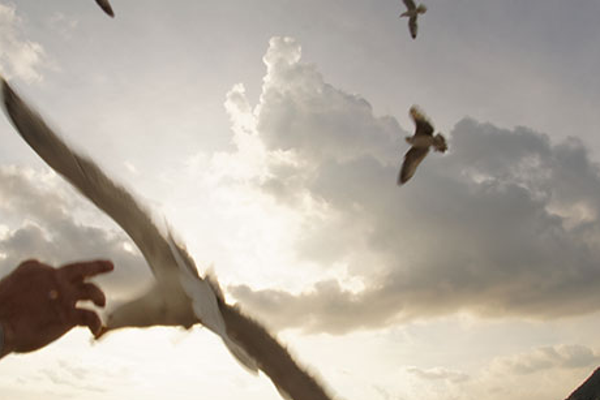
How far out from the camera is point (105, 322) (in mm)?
4006

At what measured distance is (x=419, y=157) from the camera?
502 inches

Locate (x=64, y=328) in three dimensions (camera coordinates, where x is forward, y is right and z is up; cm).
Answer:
(192, -83, -45)

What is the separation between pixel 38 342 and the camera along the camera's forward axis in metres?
1.82

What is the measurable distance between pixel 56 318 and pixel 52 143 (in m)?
2.24

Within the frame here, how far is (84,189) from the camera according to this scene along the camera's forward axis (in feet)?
13.2

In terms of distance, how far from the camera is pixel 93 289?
2053mm

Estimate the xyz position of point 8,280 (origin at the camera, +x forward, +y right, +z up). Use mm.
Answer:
(1860, -990, -273)

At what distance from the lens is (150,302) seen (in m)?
4.08

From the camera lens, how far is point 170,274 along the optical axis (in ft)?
13.8

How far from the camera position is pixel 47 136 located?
12.4 ft

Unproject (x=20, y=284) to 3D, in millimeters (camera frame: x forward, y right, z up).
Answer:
(1848, -944, -285)

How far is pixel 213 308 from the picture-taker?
4171mm
